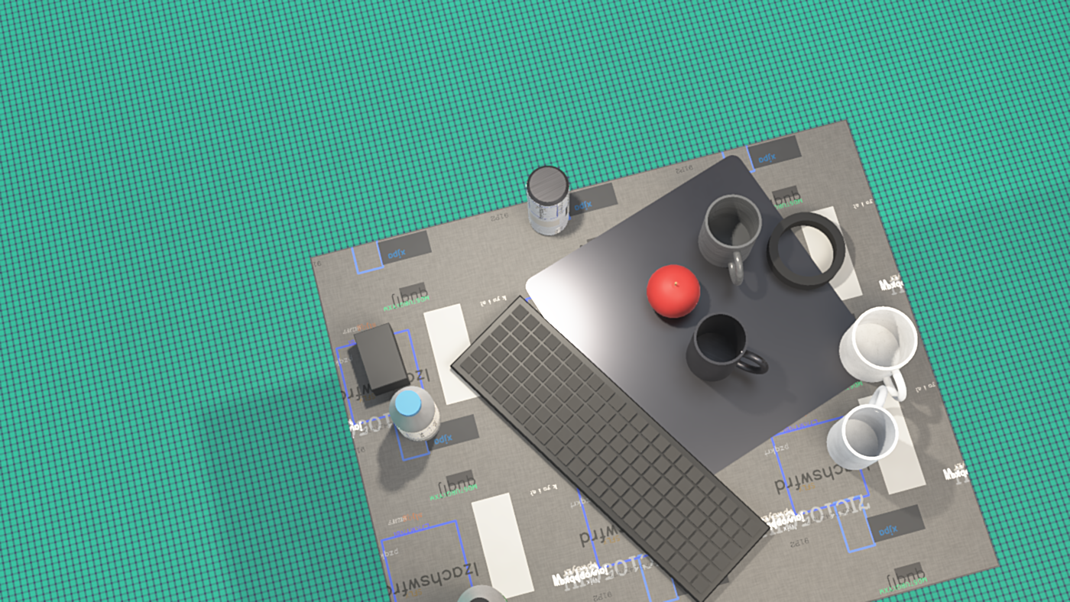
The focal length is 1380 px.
- Camera distance of the mug at (x=880, y=347)?
- 1.77m.
- depth from camera for the surface at (x=958, y=412)
- 2.68m.
- Would you say the keyboard at (x=611, y=449) sits under 1m away from the camera? (Y/N)
- N.
- Measure the box at (x=381, y=359) to the keyboard at (x=611, y=449), straight line.
- 0.31m.
- The bottle at (x=415, y=414) and the mug at (x=880, y=347): distance?
- 0.61m.
